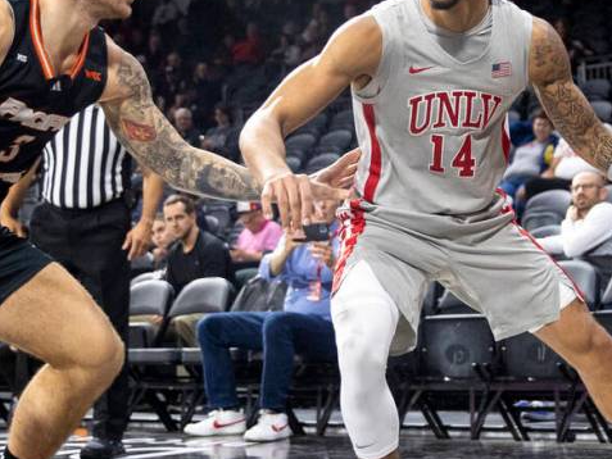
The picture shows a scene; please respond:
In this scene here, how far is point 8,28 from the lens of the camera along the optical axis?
3.02 meters

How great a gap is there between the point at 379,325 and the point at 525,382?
350 centimetres

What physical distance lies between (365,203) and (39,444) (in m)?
1.03

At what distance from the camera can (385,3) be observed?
137 inches

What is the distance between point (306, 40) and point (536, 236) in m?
8.83

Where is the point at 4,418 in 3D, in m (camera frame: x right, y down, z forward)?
(-1.95, 1.23, 8.54)

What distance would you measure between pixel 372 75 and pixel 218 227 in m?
7.99

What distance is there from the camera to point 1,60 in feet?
9.92

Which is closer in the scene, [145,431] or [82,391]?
[82,391]

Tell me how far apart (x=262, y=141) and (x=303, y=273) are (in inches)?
162

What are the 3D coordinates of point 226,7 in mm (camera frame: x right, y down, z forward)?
(-1138, -3179, 19045)

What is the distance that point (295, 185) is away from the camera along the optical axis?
2.71 meters

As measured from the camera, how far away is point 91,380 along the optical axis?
3210 millimetres

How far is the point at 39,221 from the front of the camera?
5951 mm

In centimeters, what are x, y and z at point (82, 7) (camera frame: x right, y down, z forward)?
(-54, -54, 323)

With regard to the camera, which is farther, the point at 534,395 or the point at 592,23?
the point at 592,23

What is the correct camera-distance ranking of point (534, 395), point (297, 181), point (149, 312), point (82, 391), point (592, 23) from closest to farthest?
1. point (297, 181)
2. point (82, 391)
3. point (534, 395)
4. point (149, 312)
5. point (592, 23)

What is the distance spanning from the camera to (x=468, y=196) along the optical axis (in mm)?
3430

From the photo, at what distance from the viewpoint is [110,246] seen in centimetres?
582

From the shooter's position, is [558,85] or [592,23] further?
[592,23]

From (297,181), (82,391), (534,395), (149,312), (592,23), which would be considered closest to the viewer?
(297,181)

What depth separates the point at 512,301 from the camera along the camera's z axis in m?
3.41

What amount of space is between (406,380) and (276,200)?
14.0 ft
